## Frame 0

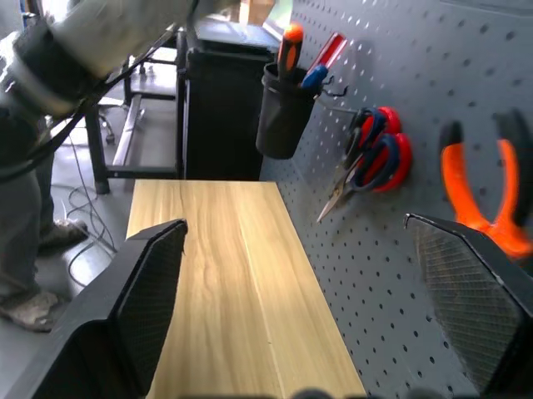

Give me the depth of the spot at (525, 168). 7.0in
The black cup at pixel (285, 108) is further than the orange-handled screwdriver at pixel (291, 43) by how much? 2.3in
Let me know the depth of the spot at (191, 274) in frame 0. 18.8in
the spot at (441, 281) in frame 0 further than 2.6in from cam yes
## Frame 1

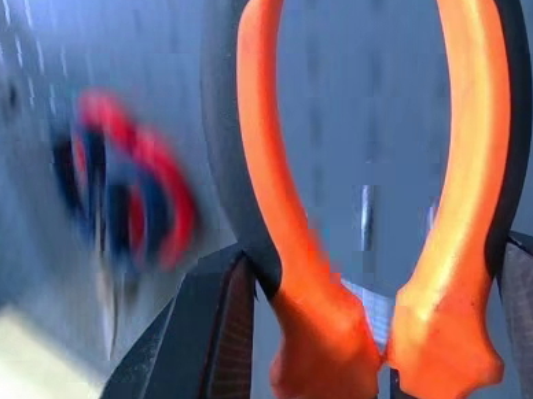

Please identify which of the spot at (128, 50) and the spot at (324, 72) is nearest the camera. the spot at (324, 72)
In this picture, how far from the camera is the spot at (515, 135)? 3.4in
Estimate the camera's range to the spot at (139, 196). 10.3in
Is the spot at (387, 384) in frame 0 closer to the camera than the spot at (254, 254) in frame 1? no
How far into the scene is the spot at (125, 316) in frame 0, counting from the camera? 2.5in
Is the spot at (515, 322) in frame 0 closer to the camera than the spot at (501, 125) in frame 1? yes
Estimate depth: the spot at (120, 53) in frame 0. 9.1in
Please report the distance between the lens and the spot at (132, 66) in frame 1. 9.8in
